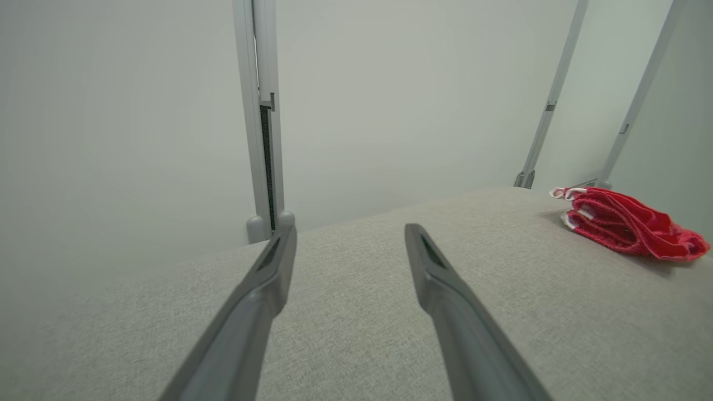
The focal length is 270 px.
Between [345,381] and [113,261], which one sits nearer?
[345,381]

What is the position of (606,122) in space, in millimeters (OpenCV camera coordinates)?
(1195, -435, 1258)

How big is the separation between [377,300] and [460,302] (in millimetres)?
181

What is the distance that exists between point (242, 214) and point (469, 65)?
714 mm

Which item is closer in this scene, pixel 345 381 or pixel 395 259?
pixel 345 381

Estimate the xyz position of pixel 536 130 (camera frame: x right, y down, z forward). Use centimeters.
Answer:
(69.1, -32.0, 103.4)

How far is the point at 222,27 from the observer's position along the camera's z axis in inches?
17.86

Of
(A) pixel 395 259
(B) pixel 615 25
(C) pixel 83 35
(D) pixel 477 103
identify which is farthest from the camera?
(B) pixel 615 25

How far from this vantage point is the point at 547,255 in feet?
1.049

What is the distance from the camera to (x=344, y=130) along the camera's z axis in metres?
0.649

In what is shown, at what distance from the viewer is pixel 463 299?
0.070 m

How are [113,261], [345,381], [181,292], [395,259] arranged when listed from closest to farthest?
[345,381] < [181,292] < [395,259] < [113,261]

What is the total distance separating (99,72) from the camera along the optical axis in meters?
0.399

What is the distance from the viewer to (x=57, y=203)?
440 millimetres

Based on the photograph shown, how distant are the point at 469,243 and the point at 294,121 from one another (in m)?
0.434

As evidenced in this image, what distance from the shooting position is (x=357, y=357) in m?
0.191

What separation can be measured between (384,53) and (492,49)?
36.4 centimetres

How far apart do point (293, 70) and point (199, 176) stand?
28.1 centimetres

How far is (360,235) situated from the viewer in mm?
356

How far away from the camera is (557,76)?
94.3cm

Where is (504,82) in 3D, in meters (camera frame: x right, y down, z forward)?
(0.462, -0.407, 0.839)

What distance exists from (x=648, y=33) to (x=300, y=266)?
1.709m

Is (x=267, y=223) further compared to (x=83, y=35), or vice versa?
(x=267, y=223)
